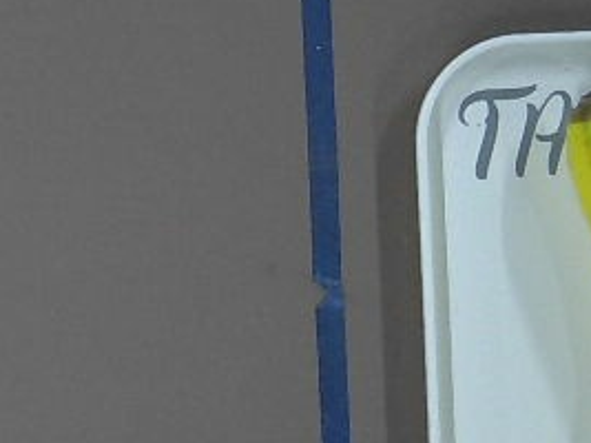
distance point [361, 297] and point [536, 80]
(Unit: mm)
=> 95 mm
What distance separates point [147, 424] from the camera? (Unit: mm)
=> 358 mm
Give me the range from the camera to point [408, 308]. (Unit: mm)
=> 366 mm
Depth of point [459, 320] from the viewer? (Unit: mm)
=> 368 mm
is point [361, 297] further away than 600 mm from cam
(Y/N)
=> N
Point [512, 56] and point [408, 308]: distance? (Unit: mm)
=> 93 mm
